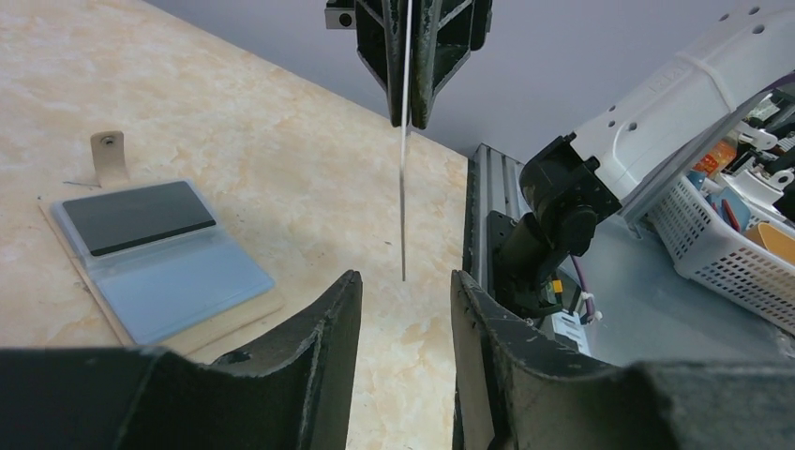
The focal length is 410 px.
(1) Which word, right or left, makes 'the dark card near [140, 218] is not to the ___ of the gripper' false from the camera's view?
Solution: Left
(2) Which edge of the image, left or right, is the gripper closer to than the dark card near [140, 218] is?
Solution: Right
